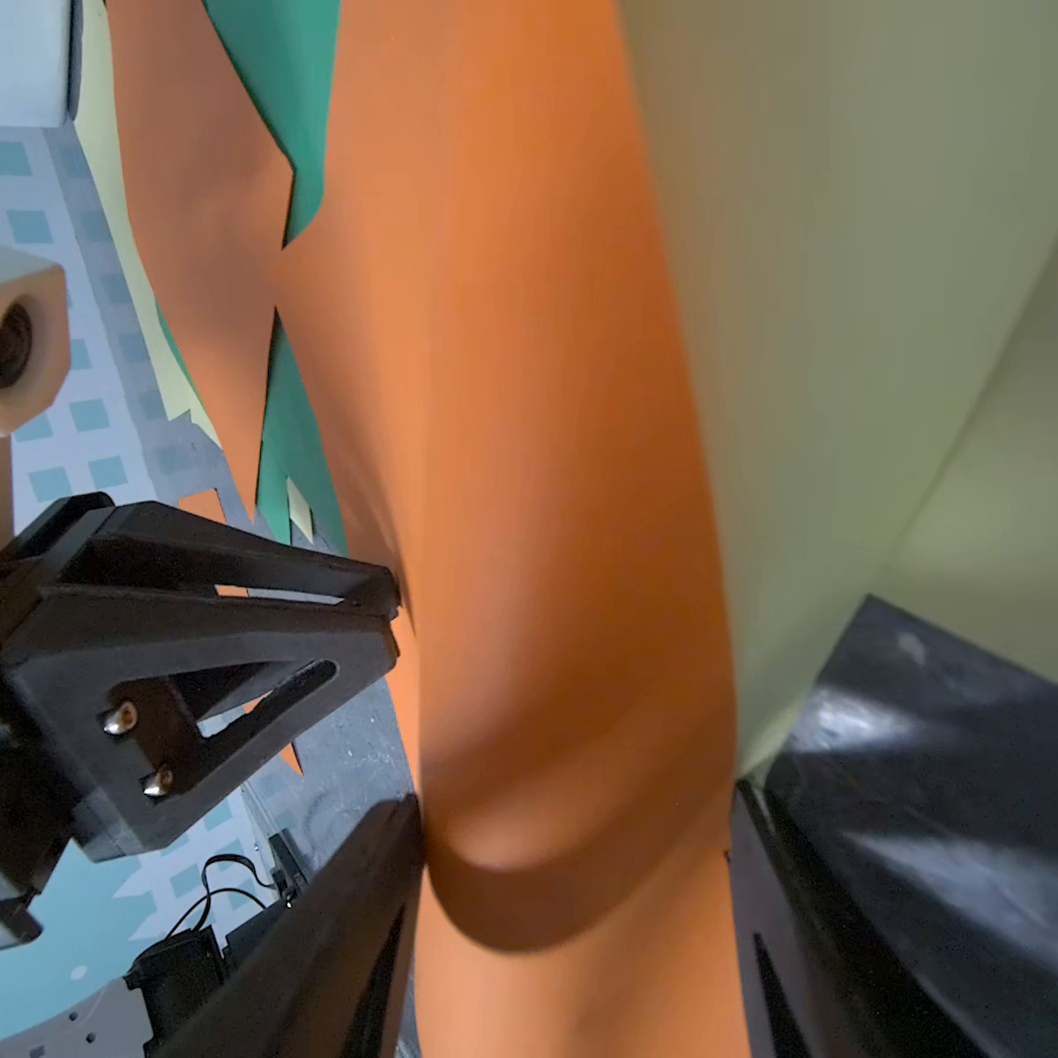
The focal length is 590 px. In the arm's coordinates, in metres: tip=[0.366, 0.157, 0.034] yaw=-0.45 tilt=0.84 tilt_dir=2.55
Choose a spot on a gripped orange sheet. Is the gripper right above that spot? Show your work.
Gripped orange sheet: pixel (204, 163)
Going straight down, the gripper lands at: (636, 794)
Offset right in the image: about -0.218 m
Offset up in the image: about 0.116 m
Image right, in the arm's axes = (cos(yaw), sin(yaw)) = (cos(-0.45), sin(-0.45)) = (0.900, -0.435)
Image up, in the arm's axes = (-sin(yaw), cos(yaw)) = (0.435, 0.900)
Move = offset right * image right + offset up * image up = -0.218 * (0.900, -0.435) + 0.116 * (0.435, 0.900) = (-0.146, 0.199) m
Goal = tip + move = (0.366, 0.157) + (-0.146, 0.199) = (0.220, 0.356) m
Distance to move = sqrt((-0.146)^2 + 0.199^2) = 0.247 m
Lined up (within 0.02 m)? 0.247 >= 0.02, so no
